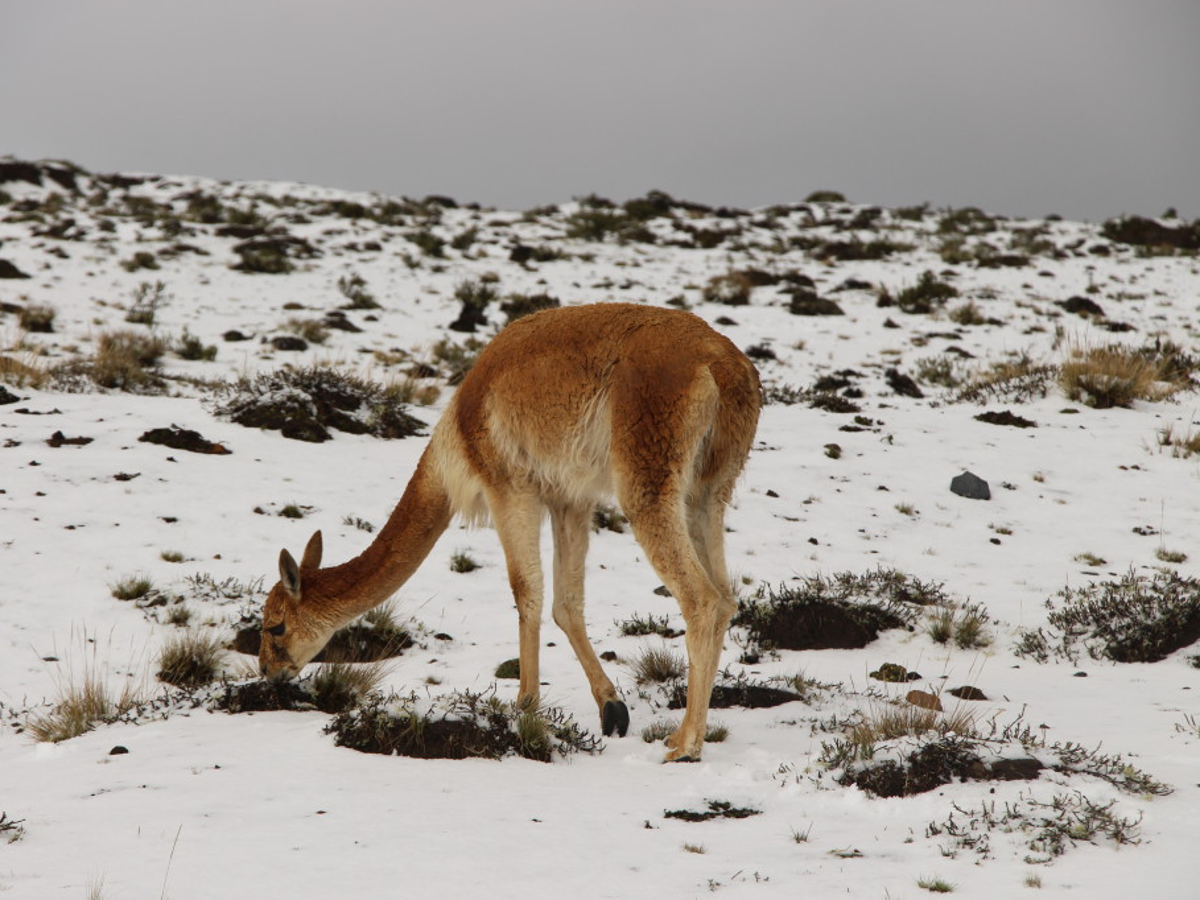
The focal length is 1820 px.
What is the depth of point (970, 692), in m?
10.156
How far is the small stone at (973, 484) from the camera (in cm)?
1776.6
